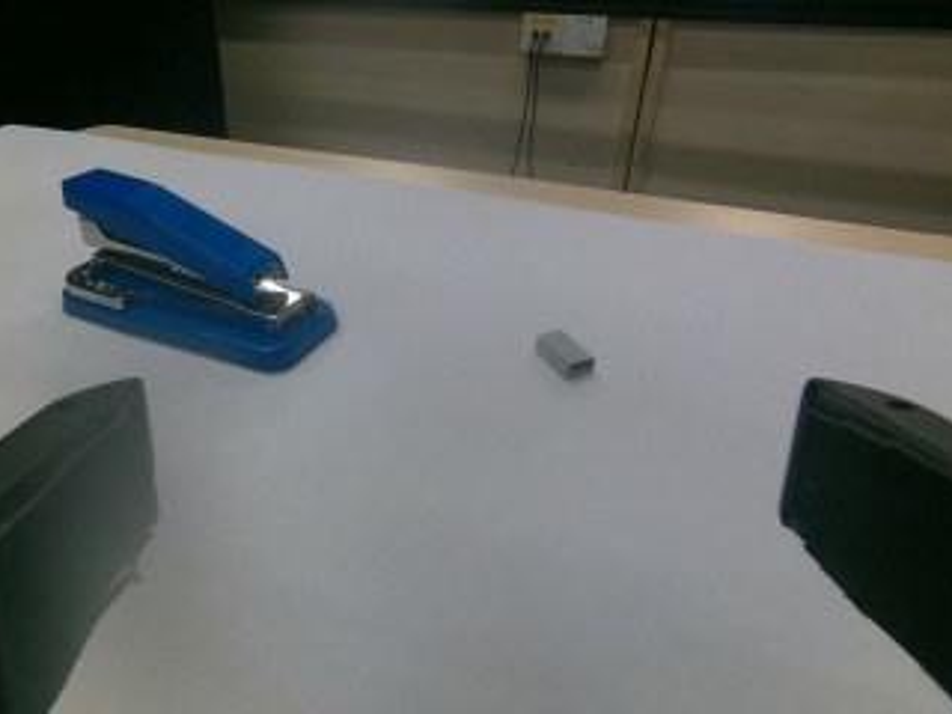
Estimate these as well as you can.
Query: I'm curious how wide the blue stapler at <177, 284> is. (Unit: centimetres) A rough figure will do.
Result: approx. 6 centimetres
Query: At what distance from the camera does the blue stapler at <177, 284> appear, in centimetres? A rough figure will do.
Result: approx. 29 centimetres
